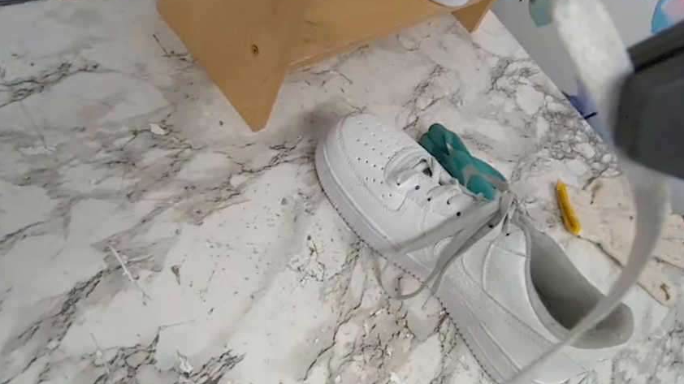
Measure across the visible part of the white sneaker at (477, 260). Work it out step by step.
True size ≈ 23.6 cm
Endpoints: (345, 118), (555, 343)
Size in pixels = √((555 − 345)² + (343 − 118)²) = 308 px
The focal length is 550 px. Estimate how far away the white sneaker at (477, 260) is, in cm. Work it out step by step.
Depth = focal length × true size / size in pixels = 550 × 23.6 / 308 = 42.1 cm
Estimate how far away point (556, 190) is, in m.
0.636
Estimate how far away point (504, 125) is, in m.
0.657
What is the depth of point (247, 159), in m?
0.467
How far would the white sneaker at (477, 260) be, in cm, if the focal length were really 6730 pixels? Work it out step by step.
Depth = focal length × true size / size in pixels = 6730 × 23.6 / 308 = 515.7 cm
